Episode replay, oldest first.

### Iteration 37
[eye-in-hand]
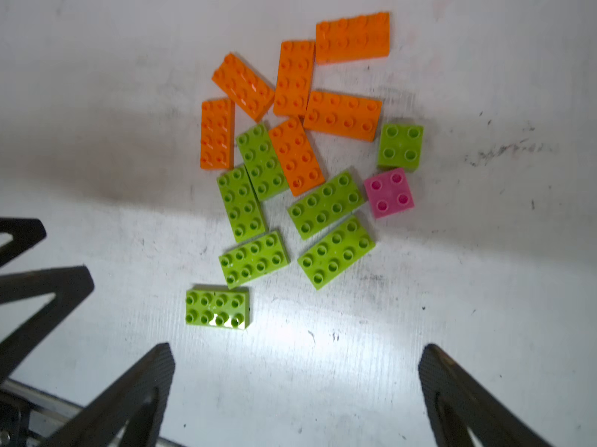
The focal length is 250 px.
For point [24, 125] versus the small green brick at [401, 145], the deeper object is point [24, 125].
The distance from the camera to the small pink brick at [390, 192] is 8.2 inches.
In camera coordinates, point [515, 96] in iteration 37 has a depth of 8.5 inches.

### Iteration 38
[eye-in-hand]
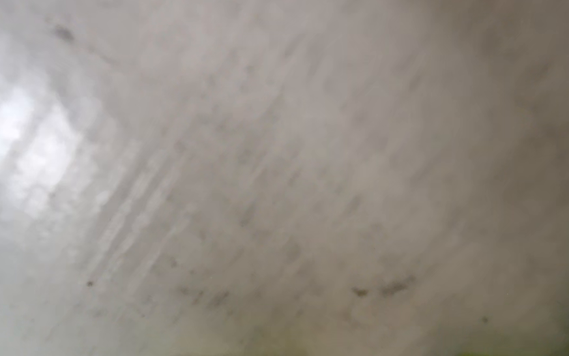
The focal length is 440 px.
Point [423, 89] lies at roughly 2.8 inches from the camera.

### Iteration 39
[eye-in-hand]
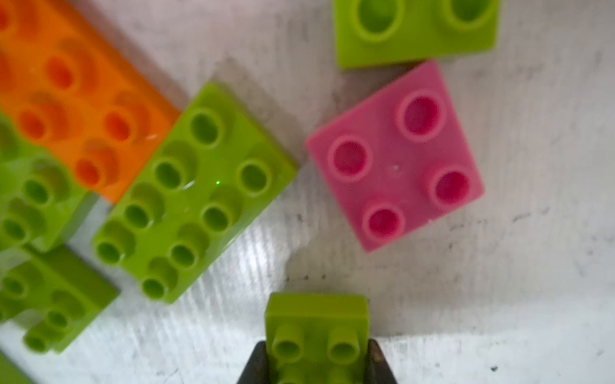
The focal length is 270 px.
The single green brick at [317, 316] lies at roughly 3.3 inches from the camera.

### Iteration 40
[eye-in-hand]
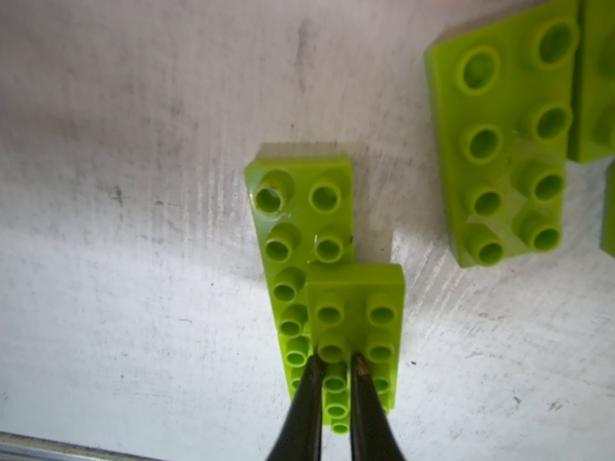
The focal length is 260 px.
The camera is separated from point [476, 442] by 5.9 inches.
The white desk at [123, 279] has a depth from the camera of 4.4 inches.

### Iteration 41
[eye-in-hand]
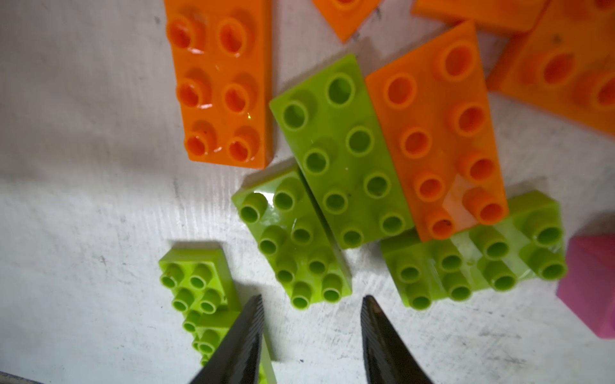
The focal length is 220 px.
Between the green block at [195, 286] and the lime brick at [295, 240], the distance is 2.5 inches.
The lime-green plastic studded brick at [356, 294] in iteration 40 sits 3.2 inches from the camera.
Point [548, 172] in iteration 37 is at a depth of 8.2 inches.
